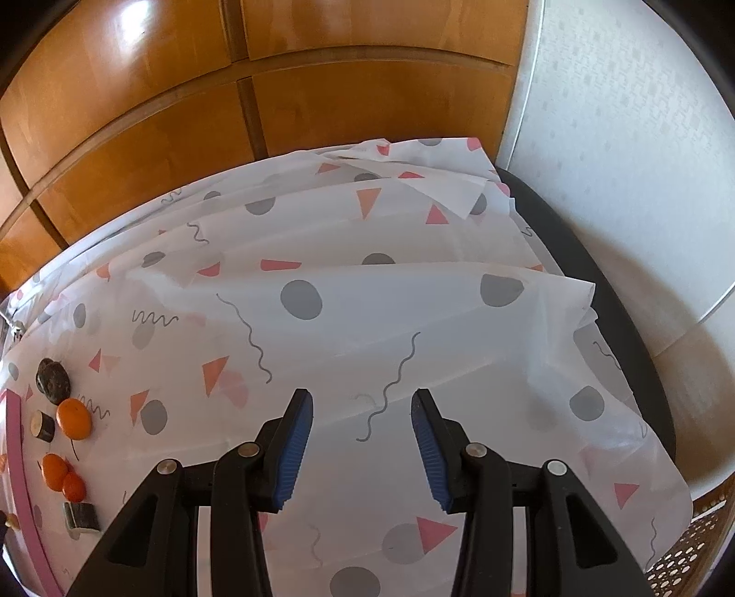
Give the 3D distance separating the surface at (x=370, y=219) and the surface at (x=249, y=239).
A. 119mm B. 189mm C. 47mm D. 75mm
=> A
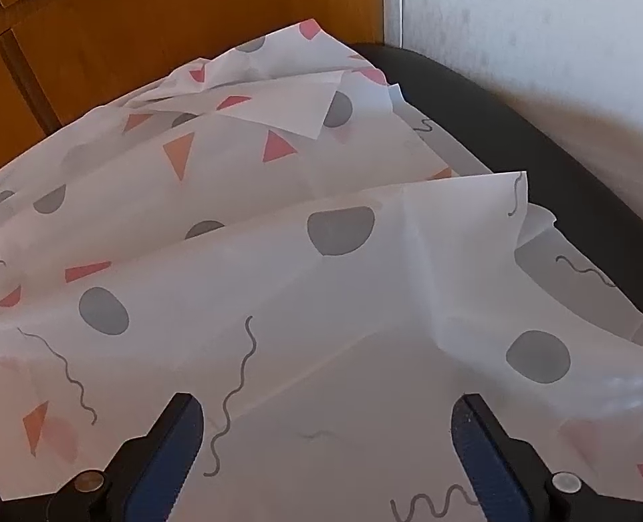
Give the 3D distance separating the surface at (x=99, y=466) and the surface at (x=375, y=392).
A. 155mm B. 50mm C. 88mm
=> A
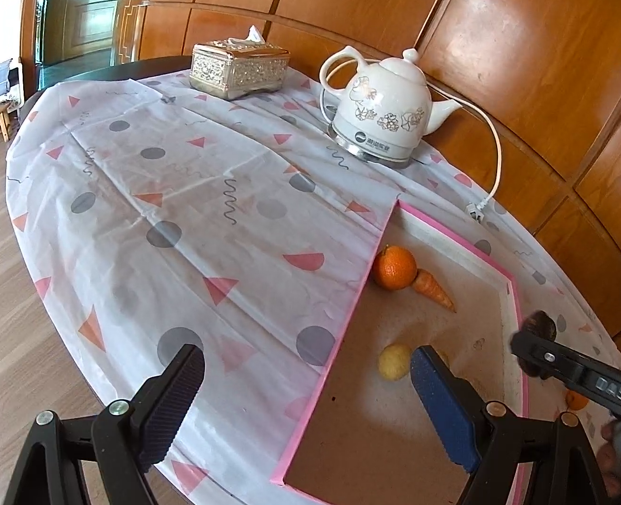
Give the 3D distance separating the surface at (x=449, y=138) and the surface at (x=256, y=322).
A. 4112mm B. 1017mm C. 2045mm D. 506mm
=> D
